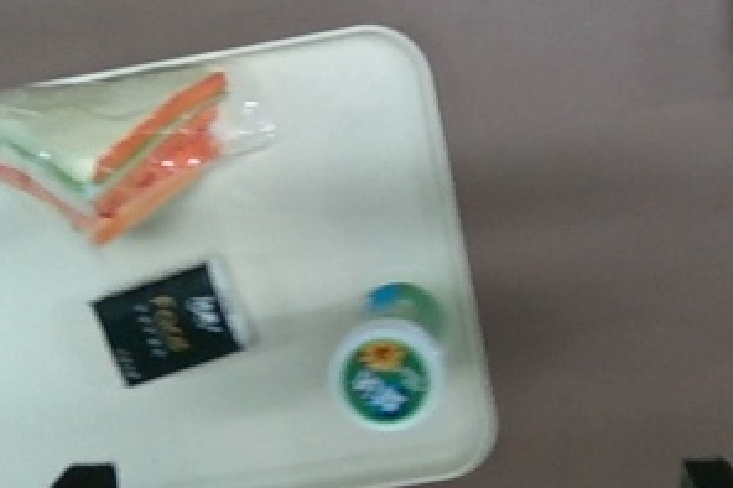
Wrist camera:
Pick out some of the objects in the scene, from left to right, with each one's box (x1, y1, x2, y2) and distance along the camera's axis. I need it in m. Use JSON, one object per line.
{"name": "black packet", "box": [92, 263, 245, 386], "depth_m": 0.528}
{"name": "small round container", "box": [329, 282, 446, 431], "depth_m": 0.469}

